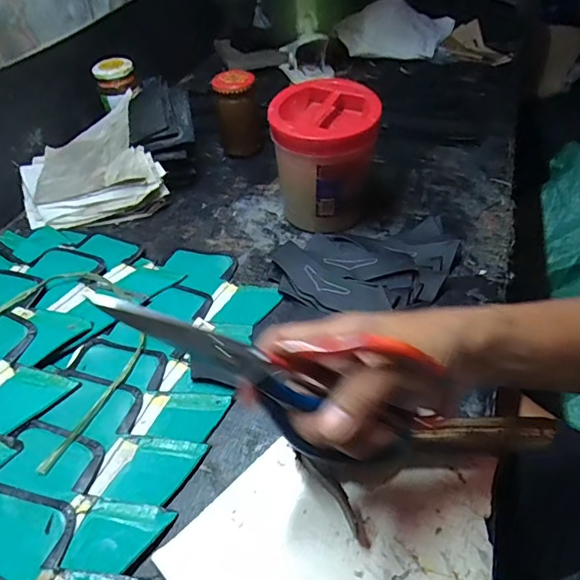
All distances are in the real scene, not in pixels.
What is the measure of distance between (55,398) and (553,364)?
1.262 ft

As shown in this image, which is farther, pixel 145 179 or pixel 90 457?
pixel 145 179

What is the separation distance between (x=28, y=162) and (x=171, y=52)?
519 mm

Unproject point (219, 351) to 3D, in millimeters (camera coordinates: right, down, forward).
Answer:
(-37, 32, 247)

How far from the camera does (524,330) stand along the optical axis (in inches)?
11.07

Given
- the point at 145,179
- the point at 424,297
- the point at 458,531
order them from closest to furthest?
1. the point at 458,531
2. the point at 424,297
3. the point at 145,179

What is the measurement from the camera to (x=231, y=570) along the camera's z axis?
31.0 cm

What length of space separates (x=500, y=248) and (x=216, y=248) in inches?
12.99

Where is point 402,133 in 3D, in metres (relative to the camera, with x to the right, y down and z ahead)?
(0.169, -0.236, 0.715)

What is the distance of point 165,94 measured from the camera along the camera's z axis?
625mm

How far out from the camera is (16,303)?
18.45 inches

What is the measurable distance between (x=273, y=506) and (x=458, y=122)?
62.4 centimetres

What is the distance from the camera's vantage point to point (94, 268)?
51.9cm

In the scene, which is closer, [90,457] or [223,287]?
[90,457]

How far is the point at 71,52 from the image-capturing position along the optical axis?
71.3 cm

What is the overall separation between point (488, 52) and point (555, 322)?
757mm

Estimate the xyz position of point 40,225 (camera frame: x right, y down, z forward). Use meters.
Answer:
(-0.326, -0.085, 0.619)

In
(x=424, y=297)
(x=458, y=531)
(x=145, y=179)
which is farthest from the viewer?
(x=145, y=179)

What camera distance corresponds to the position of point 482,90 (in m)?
0.803

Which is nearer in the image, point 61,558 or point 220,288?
point 61,558

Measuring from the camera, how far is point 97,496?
1.169 feet

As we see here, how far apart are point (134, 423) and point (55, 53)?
58.0 cm

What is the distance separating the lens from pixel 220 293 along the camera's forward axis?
0.510 meters
